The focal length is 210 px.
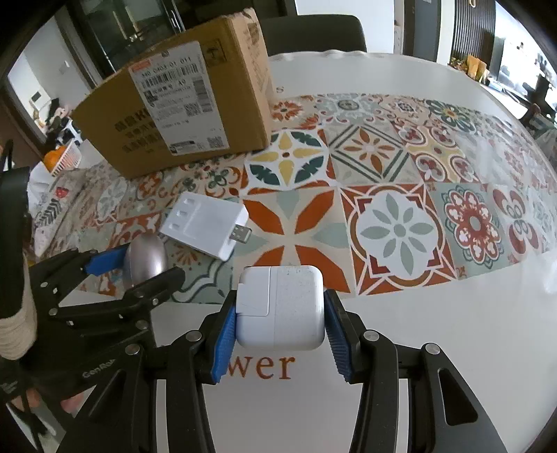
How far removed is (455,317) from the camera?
0.118 m

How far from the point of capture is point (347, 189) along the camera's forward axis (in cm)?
18.4

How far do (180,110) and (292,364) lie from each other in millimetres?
240

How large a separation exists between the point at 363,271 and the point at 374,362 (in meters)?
0.096

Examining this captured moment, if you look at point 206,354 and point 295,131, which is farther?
point 295,131

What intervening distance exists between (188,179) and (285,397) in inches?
9.30

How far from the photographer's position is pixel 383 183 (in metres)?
0.181

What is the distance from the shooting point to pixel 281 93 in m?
0.290

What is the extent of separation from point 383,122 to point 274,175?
16.4 centimetres

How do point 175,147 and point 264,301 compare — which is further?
point 175,147

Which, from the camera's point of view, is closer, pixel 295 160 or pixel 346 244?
pixel 346 244

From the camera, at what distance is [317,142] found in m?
0.219

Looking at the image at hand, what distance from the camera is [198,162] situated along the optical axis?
0.239m

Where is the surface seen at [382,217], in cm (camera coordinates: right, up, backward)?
(8.5, 1.8, -16.6)

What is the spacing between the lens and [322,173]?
0.646 ft

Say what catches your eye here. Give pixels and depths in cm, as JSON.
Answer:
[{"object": "patterned tablecloth", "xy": [393, 227], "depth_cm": 16.0}, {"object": "flat white adapter", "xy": [205, 223], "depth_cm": 17.3}, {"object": "cardboard box", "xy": [181, 104], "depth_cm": 15.9}, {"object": "white charger cube", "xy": [280, 307], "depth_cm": 10.1}, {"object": "white bench", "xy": [434, 330], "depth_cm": 11.9}]

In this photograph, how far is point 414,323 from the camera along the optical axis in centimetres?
12.5

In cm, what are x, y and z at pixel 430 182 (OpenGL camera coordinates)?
(15.0, 5.8, -17.3)
